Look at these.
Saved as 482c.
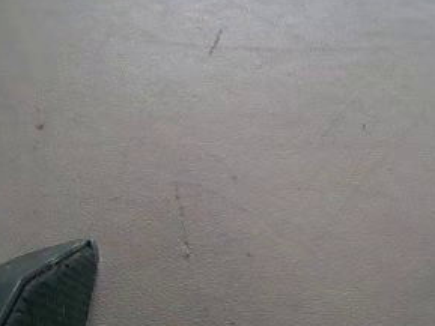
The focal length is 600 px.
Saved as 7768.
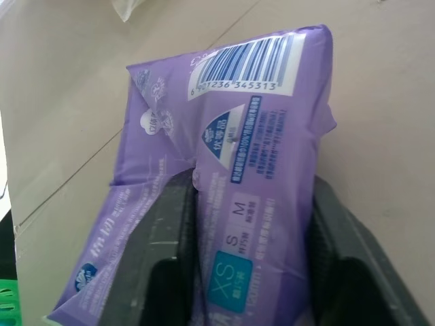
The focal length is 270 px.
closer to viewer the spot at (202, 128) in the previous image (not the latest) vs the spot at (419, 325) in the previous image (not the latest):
the spot at (419, 325) in the previous image (not the latest)
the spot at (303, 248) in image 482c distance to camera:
10.8 cm
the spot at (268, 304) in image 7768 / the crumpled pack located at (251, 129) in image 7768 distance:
4.2 cm
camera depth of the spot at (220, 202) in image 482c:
11.5 cm
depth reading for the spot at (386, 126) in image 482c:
12.6 cm
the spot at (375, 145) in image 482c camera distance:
12.3 cm
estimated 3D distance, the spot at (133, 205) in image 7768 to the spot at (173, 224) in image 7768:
5.5 cm
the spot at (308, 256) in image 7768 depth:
6.4 cm
